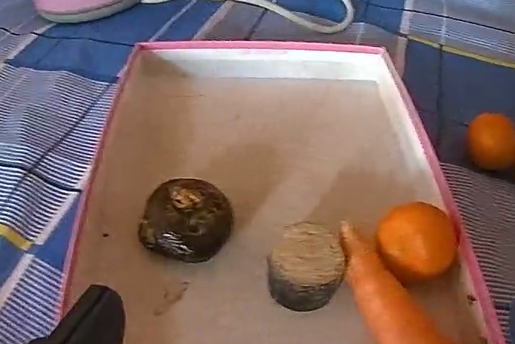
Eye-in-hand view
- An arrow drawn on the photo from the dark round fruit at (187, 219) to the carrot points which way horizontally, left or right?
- right
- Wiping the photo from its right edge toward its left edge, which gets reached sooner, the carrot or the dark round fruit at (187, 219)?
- the carrot
